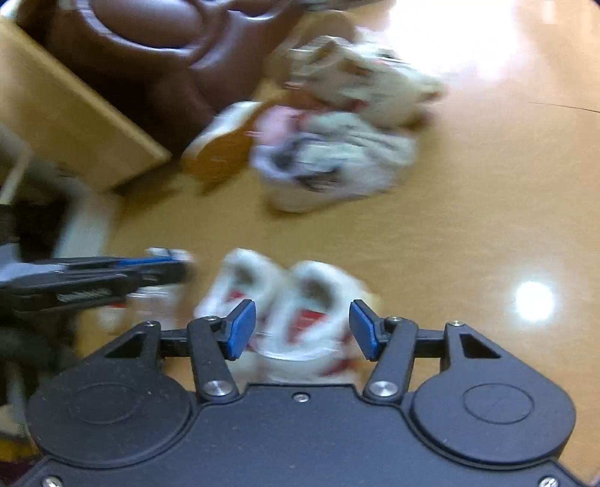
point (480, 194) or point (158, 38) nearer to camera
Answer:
Of point (480, 194) and point (158, 38), the shallower in depth is point (480, 194).
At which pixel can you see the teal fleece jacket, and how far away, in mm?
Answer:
No teal fleece jacket in view, so I can't say.
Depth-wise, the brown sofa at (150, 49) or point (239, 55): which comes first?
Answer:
Of the two, the brown sofa at (150, 49) and point (239, 55), the one nearest the camera is the brown sofa at (150, 49).
